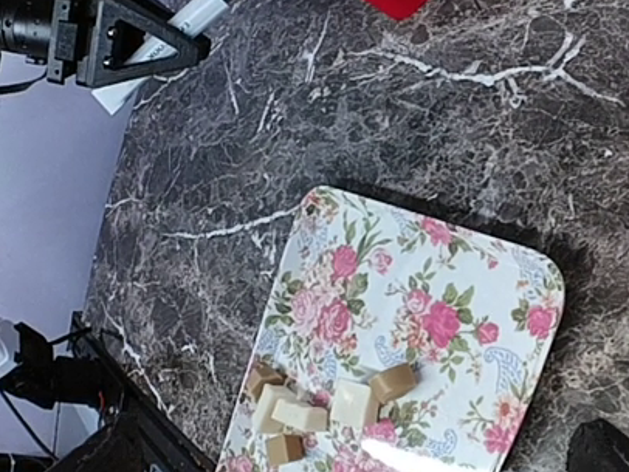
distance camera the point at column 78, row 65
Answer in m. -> 0.331m
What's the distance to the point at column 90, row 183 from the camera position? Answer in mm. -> 819mm
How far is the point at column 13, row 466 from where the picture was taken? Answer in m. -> 0.766m
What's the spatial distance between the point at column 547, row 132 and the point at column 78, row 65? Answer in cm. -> 30.4cm
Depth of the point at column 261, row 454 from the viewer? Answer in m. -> 0.384m
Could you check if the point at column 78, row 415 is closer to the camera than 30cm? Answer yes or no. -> no
